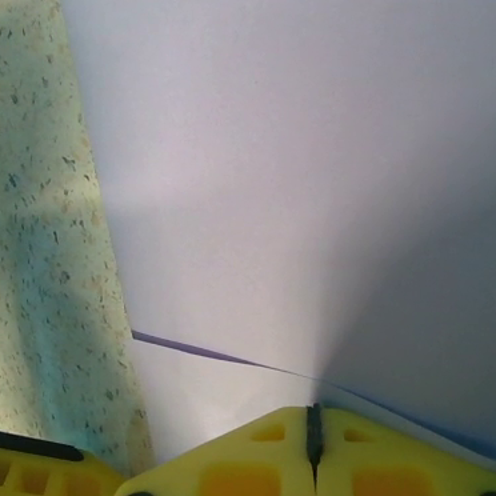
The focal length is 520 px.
How far does the paper at (315,94) sit from the gripper fingertips? Reply in plain English.

The paper at (315,94) sits 2.3 inches from the gripper's fingertips.

